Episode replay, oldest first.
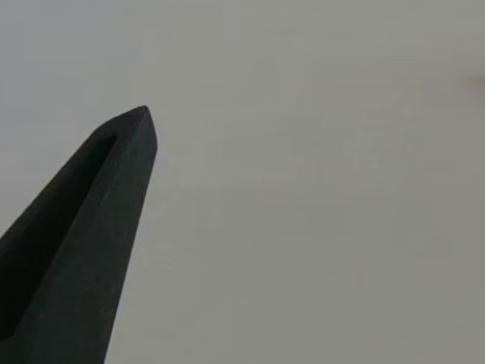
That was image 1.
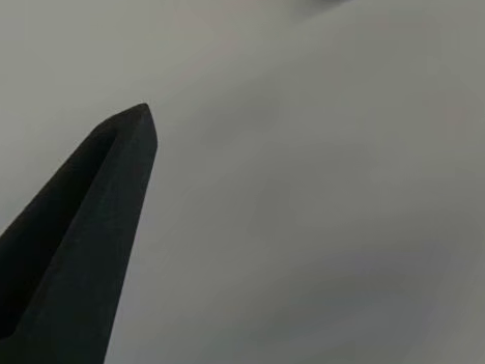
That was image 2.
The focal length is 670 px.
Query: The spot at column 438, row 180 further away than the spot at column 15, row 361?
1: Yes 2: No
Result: 1
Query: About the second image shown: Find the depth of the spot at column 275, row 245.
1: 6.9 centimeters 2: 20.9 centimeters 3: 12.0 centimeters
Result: 2
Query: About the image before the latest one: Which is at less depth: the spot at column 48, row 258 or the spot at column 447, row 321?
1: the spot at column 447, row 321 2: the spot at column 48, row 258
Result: 2
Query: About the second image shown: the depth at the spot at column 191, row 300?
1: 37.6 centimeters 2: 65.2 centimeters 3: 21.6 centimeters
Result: 3
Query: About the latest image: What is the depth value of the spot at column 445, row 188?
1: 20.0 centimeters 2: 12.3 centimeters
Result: 1
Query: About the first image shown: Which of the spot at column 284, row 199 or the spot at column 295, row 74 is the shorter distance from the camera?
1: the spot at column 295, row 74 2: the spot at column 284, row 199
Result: 2
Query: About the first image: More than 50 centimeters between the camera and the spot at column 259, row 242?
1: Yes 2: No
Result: 2
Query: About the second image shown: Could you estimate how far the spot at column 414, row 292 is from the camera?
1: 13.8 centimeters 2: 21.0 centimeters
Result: 2
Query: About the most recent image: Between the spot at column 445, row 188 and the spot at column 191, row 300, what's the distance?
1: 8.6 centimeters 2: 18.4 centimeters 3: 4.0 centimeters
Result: 1
